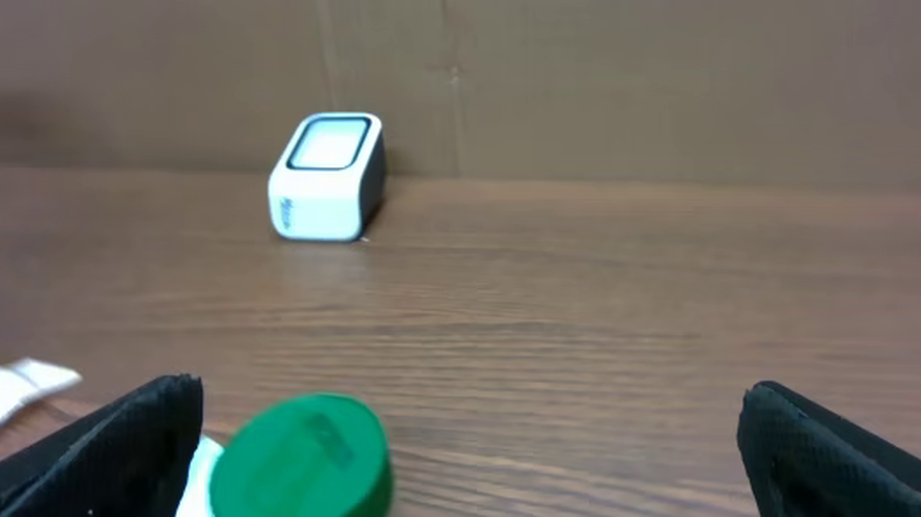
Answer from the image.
[request] Is the green-lidded jar at (304, 465) found on the right side of the jaws from the camera's view? (yes/no)
[reply] No.
[request] on the wrist cam picture how far up or down is the green-lidded jar at (304, 465) from where the fingers aim
Give it in cm.
[reply] Down by 10.5 centimetres.
[request] How far should I advance the hand so its fingertips are level with the green-lidded jar at (304, 465)? Give it in cm.
[reply] Around 7.7 centimetres.
